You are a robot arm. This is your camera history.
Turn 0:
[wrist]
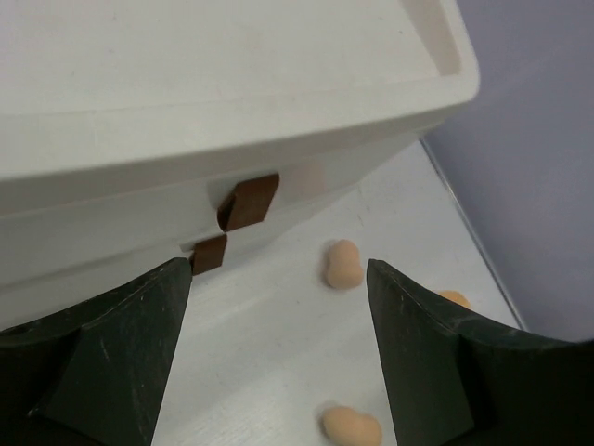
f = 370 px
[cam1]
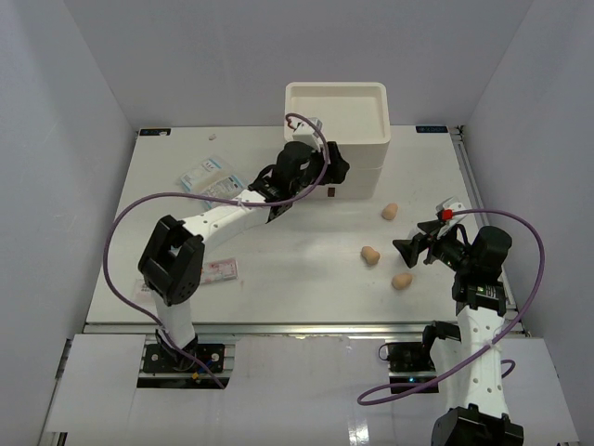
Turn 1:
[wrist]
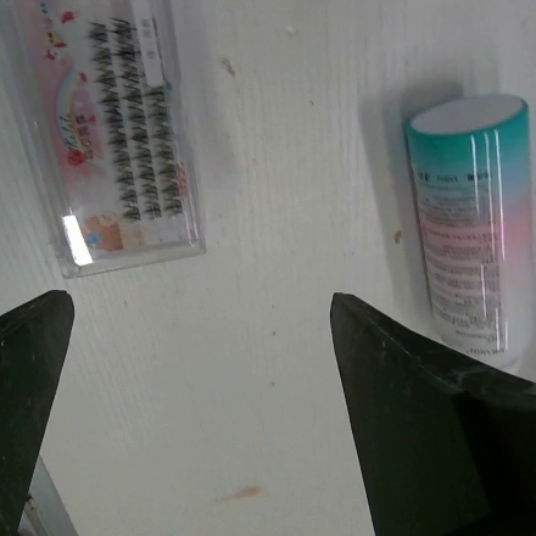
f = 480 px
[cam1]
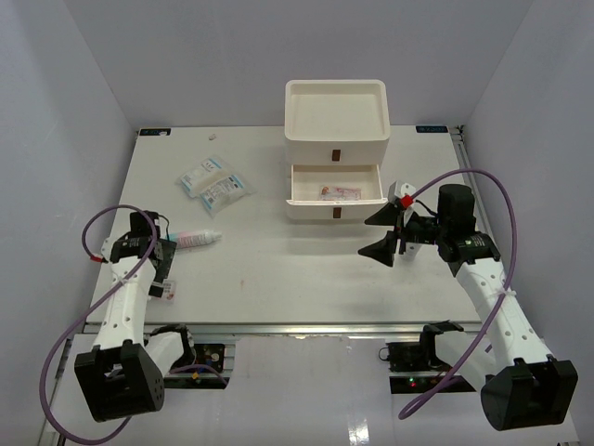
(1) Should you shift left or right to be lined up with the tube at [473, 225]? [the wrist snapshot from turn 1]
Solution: right
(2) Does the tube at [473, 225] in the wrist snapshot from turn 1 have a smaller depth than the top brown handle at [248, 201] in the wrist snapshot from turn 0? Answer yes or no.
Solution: no
